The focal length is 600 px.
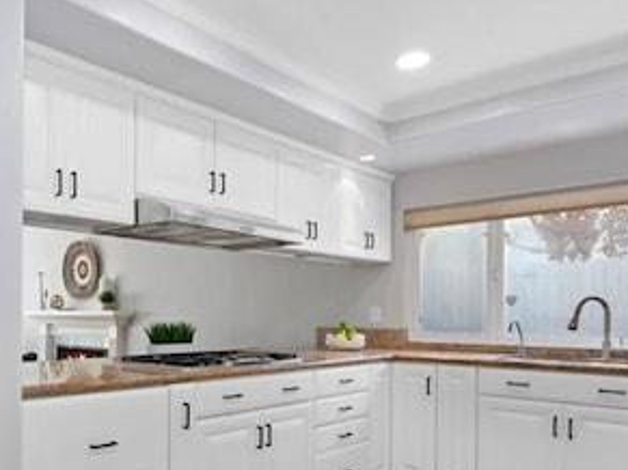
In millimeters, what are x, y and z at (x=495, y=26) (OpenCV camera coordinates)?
(709, -849, 2922)

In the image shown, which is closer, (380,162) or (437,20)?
(437,20)

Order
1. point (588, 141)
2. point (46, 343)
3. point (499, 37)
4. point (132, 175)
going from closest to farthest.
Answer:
point (132, 175) < point (499, 37) < point (588, 141) < point (46, 343)

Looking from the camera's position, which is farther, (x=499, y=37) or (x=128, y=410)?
(x=499, y=37)

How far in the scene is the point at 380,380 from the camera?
3.80m

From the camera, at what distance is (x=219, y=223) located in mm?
2784

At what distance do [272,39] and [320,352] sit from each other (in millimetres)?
2121

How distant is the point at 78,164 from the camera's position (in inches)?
90.6

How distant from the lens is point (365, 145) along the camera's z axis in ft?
12.7

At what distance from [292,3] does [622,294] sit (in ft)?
8.78

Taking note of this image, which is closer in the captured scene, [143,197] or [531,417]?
[143,197]

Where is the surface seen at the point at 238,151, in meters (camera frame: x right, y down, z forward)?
(-0.42, -0.43, 3.22)

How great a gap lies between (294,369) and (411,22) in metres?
1.63

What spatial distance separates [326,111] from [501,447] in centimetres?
208

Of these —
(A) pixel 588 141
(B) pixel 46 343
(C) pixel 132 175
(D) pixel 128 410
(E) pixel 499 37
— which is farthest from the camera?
(B) pixel 46 343

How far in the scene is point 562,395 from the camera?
342 centimetres

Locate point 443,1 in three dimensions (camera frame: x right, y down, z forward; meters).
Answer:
(0.46, -0.89, 2.67)

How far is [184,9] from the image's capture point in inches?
96.0

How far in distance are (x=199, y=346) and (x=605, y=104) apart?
10.3 feet

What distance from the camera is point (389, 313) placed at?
4.53m

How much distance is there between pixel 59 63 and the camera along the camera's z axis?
228cm

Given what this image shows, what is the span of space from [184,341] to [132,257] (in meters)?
1.76

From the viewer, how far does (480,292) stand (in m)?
4.40
